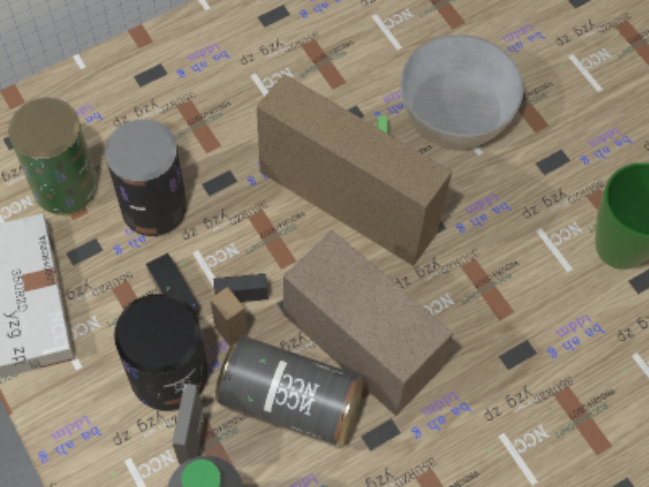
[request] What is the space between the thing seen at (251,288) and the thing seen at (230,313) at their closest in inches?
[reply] 0.5
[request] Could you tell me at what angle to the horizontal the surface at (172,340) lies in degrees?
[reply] 0
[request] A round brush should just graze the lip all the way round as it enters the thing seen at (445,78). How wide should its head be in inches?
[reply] 4.6
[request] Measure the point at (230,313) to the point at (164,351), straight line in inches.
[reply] 3.3
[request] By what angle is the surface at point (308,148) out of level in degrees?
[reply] 89
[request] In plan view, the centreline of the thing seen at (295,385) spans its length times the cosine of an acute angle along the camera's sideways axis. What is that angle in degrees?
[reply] 19
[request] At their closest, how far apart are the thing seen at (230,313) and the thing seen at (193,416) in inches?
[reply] 2.8
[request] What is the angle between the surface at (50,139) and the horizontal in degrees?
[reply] 1
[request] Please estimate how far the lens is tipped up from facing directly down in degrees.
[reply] 26
